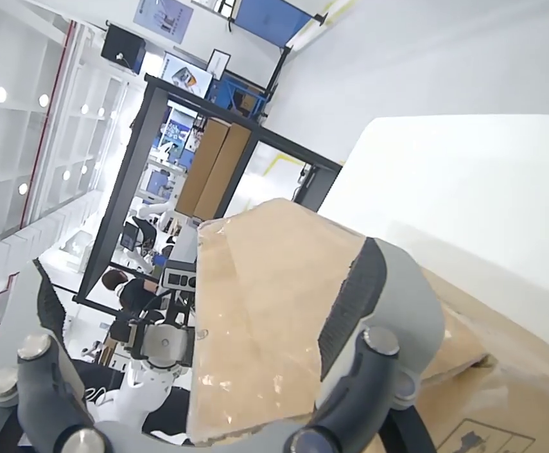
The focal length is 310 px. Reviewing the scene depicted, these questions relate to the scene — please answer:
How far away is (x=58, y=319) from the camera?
0.083 metres

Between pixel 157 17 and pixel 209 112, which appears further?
pixel 157 17

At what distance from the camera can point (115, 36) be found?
10.293ft

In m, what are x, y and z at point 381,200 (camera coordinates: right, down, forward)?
(0.159, -0.034, 0.514)

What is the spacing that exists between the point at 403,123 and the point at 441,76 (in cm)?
123.2

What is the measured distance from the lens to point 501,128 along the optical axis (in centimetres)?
36.7

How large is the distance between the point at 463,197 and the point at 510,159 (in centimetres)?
5.8

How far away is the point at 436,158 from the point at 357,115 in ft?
5.718

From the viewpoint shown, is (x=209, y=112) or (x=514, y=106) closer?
(x=209, y=112)

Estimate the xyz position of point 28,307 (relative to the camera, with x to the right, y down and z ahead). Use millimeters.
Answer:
(-70, 24, 76)

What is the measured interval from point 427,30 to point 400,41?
0.729ft

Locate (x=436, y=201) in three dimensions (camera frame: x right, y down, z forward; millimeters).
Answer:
(193, -27, 416)

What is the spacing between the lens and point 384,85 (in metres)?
1.921

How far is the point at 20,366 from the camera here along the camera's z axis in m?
0.062

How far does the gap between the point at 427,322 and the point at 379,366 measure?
0.73 inches

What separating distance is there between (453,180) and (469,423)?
33.7cm

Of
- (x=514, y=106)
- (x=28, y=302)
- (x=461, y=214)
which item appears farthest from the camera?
(x=514, y=106)

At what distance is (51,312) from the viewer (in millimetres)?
81

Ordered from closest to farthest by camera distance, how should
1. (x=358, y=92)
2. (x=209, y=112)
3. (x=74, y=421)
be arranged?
1. (x=74, y=421)
2. (x=209, y=112)
3. (x=358, y=92)

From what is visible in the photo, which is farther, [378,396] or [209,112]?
[209,112]

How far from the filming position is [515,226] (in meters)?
0.315

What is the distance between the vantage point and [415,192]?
1.499 feet

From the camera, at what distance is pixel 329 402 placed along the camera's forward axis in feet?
0.224
